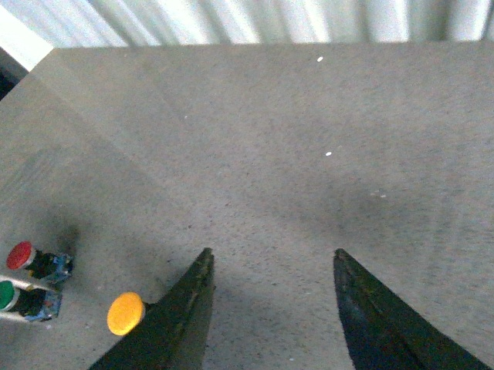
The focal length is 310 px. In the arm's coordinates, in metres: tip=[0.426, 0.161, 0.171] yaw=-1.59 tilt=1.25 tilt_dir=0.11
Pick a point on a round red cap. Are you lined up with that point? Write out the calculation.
Round red cap: at (19, 254)
Spot straight below the gripper: below the image
Offset right in the image ≈ -0.368 m
Offset up in the image ≈ 0.133 m
Image right, in the arm's axes = (cos(yaw), sin(yaw)) = (cos(-1.59), sin(-1.59)) = (-0.019, -1.000)
Image up, in the arm's axes = (-sin(yaw), cos(yaw)) = (1.000, -0.019)
Move = offset right · image right + offset up · image up = -0.368 · (-0.019, -1.000) + 0.133 · (1.000, -0.019) = (0.140, 0.365) m
Goal = tip + move = (0.426, 0.161) + (0.140, 0.365) = (0.566, 0.526) m
Distance to move = √(0.140² + 0.365²) = 0.391 m
Lined up (within 0.02 m)? 0.391 ≥ 0.02, so no
